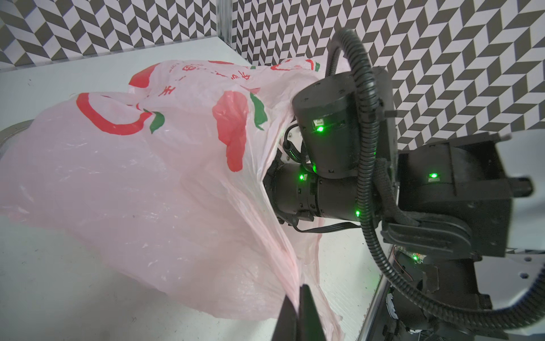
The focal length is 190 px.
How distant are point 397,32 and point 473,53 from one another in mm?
142

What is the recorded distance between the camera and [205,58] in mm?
492

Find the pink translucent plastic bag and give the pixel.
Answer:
(148,177)

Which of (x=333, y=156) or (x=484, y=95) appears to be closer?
(x=333, y=156)

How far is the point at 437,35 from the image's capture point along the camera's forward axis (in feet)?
1.202

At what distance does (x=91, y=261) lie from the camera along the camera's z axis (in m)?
0.231

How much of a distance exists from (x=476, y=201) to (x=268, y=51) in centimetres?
63.6

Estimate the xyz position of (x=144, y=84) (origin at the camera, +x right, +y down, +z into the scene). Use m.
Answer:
(-0.168, -0.107, 0.214)

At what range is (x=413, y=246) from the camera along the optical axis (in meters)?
0.124

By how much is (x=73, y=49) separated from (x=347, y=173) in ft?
1.955

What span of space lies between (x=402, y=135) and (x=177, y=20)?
2.109ft

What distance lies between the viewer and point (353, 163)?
138 millimetres

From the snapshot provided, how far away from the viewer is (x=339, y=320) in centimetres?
28.7

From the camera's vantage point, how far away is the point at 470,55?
0.354 m

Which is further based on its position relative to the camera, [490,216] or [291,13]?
[291,13]

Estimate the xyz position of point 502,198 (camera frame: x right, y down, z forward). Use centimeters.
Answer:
(10.9, 0.5, 9.9)

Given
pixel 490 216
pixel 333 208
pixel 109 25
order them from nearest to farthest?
1. pixel 490 216
2. pixel 333 208
3. pixel 109 25

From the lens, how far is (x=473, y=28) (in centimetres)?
33.6
